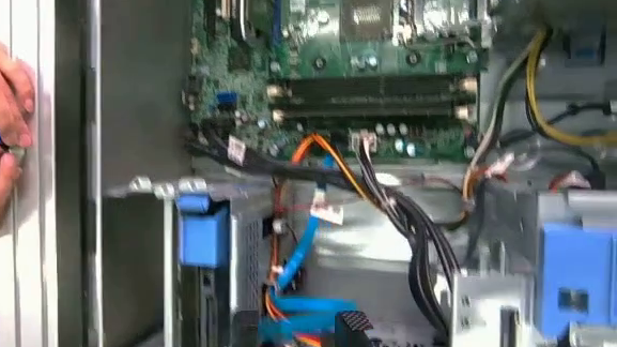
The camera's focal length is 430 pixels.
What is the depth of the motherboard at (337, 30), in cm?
36.3
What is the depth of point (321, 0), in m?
0.36
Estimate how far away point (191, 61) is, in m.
0.39
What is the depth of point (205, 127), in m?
0.33
